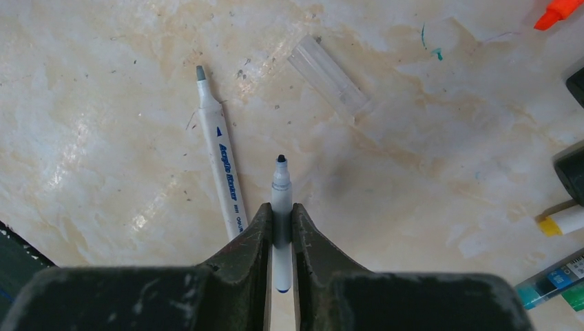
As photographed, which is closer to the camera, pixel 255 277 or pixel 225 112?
pixel 255 277

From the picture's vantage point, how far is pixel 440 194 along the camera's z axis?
0.152 meters

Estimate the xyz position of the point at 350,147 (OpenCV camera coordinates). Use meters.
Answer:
(0.030, -0.010, 0.152)

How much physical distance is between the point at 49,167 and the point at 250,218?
14.3 centimetres

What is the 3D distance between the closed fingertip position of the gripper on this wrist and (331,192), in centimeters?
3.0

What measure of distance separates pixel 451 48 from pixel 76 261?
0.933 ft

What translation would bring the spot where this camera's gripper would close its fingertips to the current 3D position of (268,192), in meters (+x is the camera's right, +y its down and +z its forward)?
(-0.010, -0.006, 0.023)

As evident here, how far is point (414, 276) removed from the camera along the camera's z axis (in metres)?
0.034

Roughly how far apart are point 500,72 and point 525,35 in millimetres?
16

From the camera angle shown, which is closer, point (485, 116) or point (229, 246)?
point (229, 246)

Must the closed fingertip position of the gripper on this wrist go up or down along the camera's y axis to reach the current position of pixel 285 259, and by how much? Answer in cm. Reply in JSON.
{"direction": "down", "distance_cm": 2.3}

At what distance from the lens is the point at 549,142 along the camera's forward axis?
0.133m

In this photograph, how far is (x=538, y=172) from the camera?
0.455 feet

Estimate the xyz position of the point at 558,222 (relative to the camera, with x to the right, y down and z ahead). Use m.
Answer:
(0.125, 0.026, 0.138)

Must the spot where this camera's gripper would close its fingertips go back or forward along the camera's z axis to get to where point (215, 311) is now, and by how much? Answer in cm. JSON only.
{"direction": "back", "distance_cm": 10.6}

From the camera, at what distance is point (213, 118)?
5.95 inches

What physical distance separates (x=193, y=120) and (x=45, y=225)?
158 millimetres

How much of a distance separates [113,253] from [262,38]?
0.612 ft

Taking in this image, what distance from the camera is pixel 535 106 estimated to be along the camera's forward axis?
0.129 metres

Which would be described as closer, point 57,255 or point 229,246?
point 229,246

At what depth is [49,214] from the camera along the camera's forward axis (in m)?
0.215

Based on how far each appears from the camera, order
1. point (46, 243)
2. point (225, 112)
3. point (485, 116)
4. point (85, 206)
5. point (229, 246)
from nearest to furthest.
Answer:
point (229, 246)
point (485, 116)
point (225, 112)
point (85, 206)
point (46, 243)

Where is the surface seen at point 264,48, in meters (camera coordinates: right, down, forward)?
(-0.014, -0.057, 0.143)

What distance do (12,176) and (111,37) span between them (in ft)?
0.450

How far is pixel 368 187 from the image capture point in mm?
159

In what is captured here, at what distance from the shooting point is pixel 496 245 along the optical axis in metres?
0.156

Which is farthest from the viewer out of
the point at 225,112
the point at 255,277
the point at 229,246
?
the point at 225,112
